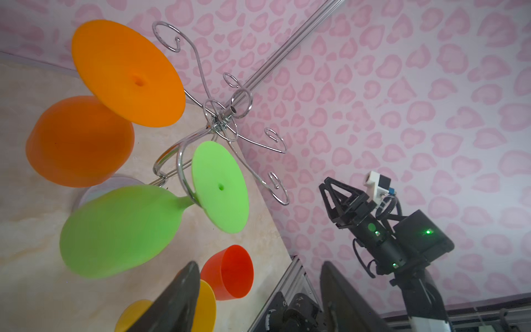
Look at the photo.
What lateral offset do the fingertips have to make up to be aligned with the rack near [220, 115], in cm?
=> Left by 4.3 centimeters
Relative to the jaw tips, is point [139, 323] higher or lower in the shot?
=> Lower
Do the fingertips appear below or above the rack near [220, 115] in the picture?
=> Below
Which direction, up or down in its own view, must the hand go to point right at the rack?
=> Up
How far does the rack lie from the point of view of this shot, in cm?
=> 22.3 centimeters
